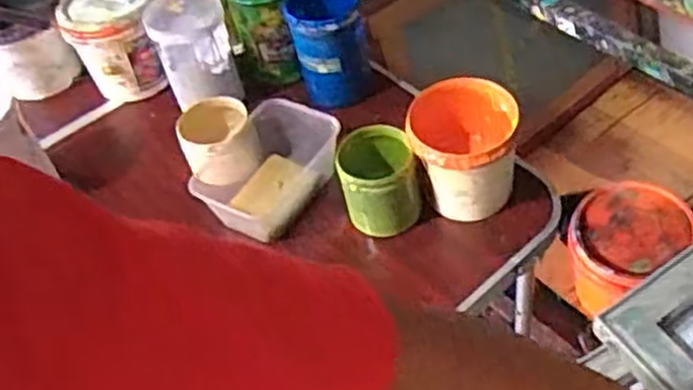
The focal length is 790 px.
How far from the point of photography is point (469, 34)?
1403 millimetres

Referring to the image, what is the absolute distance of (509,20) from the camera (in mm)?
1392

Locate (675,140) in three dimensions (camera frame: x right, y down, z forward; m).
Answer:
(0.727, -0.118, 1.676)

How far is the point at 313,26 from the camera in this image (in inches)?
38.94

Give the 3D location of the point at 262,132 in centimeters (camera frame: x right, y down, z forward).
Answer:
(-10.4, -8.1, 103.5)

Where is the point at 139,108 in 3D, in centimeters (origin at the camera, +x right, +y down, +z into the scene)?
(-28.4, -12.3, 116.0)

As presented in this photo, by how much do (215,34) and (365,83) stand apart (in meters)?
0.204

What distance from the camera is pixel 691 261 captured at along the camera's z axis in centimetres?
64.8

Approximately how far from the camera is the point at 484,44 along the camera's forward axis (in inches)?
56.15

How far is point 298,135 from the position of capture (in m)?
1.024

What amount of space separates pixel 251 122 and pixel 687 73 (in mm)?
552

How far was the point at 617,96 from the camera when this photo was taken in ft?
5.781

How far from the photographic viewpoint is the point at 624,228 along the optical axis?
1.345 metres

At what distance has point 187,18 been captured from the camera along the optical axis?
40.09 inches
